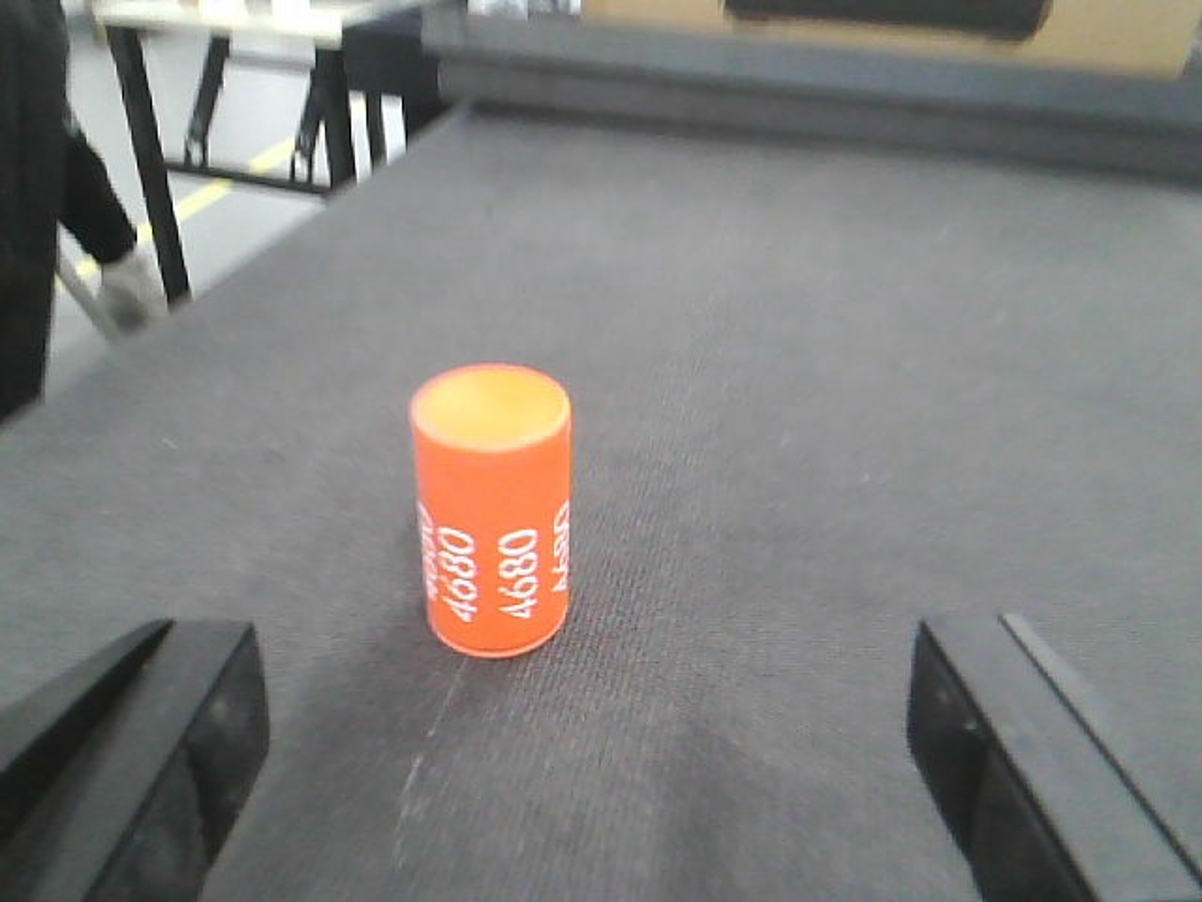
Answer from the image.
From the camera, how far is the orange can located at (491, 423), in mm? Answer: I'd say 236 millimeters.
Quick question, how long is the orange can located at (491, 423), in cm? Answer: 8.5 centimeters end to end.
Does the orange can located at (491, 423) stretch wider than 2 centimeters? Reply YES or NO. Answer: YES.
